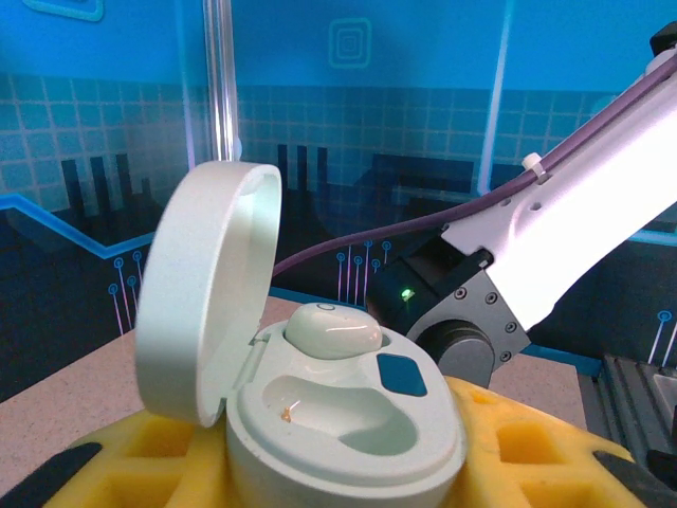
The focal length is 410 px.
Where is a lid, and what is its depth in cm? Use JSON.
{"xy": [207, 274], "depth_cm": 5.0}
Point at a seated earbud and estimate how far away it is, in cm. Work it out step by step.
Location: (325, 330)
Edge pixels: (285, 331), (381, 331)
Apparent size = 381 - 285 = 96 px
True size ≈ 2.0 cm
Distance = focal length · true size / apparent size = 410 · 2.0 / 96 = 8.5 cm
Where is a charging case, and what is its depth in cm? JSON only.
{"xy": [358, 431], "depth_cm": 6.6}
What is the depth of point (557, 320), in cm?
67.6
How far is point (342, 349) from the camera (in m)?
0.082
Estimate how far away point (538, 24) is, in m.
0.571
